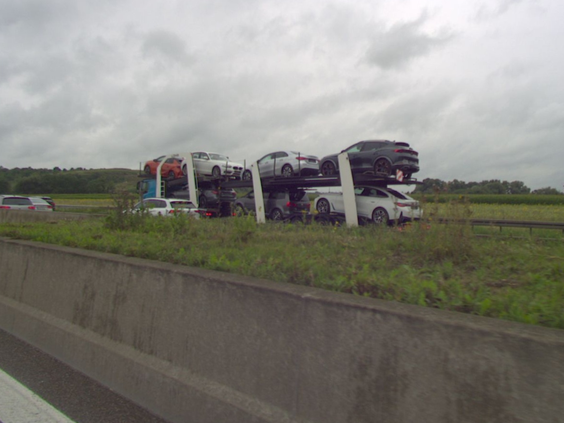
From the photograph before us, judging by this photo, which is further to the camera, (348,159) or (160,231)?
(348,159)

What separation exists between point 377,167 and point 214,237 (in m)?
13.2

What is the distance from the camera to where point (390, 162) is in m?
17.9

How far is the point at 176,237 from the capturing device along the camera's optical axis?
6375 mm

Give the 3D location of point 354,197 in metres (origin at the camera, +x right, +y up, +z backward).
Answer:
(2.89, 0.56, -19.09)

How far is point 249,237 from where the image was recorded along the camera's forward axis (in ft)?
20.8

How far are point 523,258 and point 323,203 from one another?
16.3 meters

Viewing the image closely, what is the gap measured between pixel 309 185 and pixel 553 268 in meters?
20.0

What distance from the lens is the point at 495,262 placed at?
3706 mm

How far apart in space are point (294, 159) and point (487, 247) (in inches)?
695

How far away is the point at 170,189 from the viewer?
2830 centimetres

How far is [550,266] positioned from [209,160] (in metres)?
23.2

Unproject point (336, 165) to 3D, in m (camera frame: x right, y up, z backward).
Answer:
(2.25, 1.86, -19.75)

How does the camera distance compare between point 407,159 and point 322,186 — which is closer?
point 407,159

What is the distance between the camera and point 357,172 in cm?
1844

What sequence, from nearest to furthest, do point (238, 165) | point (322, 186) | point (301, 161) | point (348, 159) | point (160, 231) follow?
1. point (160, 231)
2. point (348, 159)
3. point (301, 161)
4. point (322, 186)
5. point (238, 165)

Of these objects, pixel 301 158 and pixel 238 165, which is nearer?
pixel 301 158

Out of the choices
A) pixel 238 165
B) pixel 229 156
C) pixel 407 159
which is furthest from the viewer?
pixel 229 156

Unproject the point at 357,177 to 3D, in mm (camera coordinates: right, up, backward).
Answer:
(2921, 1291, -18448)

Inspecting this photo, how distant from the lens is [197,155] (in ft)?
84.2

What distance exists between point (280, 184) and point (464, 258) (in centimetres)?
1776

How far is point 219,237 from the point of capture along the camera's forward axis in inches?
237

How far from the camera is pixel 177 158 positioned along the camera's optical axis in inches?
1065
